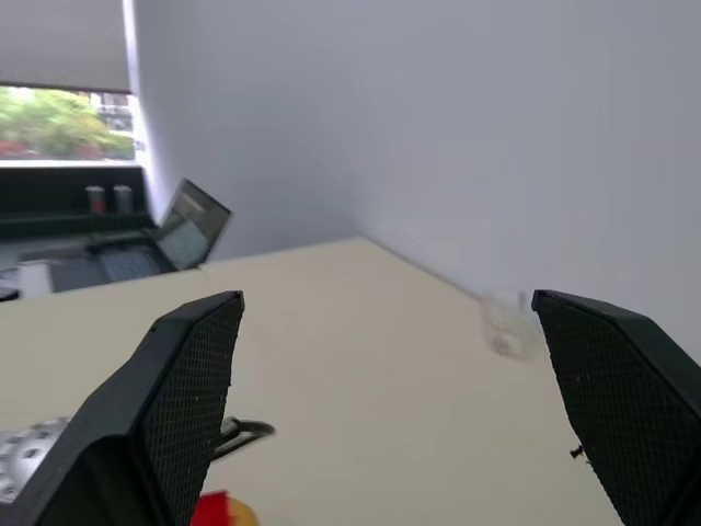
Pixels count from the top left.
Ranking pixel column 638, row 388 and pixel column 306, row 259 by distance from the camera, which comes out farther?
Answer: pixel column 306, row 259
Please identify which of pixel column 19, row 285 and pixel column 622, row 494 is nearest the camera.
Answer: pixel column 622, row 494
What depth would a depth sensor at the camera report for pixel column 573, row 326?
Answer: 0.086 m
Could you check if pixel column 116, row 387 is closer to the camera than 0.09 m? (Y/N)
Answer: Y
